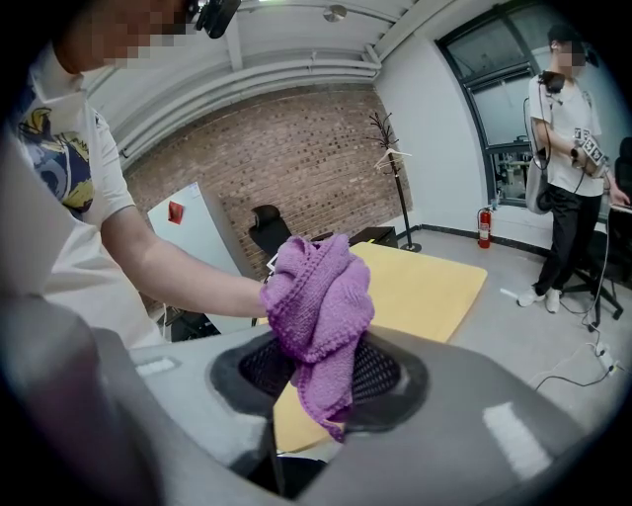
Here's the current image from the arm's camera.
What depth does the camera see the spot at (280, 181) at? Tell me briefly.
Answer: Its depth is about 5.2 feet.
Is the spot at (416, 286) or is the spot at (298, 128) the farther one from the camera? Tell me briefly.
Answer: The spot at (298, 128), by depth.
Tell me which of the spot at (376, 149) and the spot at (223, 155) is more distant from the lens. Tell me briefly.
Answer: My answer is the spot at (376, 149).
